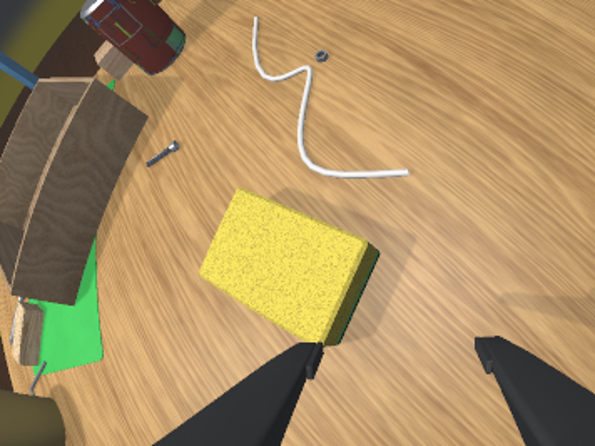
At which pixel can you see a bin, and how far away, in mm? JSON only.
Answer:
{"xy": [64, 186], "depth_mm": 297}

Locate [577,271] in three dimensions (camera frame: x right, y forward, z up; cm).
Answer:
(15.1, 14.9, -2.7)

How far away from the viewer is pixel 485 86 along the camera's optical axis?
0.665 feet

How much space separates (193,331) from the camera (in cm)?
25.2

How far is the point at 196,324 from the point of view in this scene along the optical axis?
0.826ft

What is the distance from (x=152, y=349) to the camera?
0.875 ft

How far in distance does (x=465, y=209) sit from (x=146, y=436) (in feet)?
1.01

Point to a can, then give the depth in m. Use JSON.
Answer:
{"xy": [134, 24], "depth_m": 0.307}

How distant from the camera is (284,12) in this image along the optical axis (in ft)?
1.03

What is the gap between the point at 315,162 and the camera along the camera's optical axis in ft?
0.80

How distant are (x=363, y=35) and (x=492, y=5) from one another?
11.0 centimetres

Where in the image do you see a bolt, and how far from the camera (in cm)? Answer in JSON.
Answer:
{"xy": [172, 149], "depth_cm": 30.8}

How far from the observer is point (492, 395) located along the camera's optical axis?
0.506ft

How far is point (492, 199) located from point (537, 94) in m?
0.09

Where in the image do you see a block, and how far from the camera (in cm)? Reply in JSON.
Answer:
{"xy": [27, 333], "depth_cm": 34.7}

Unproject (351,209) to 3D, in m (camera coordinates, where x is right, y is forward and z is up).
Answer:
(0.034, 0.221, 0.008)

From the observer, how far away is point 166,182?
0.31m

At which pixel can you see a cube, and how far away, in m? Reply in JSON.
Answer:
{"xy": [112, 60], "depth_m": 0.399}

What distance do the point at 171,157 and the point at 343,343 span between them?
0.23m

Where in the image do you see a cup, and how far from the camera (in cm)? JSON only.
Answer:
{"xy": [35, 416], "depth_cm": 28.3}
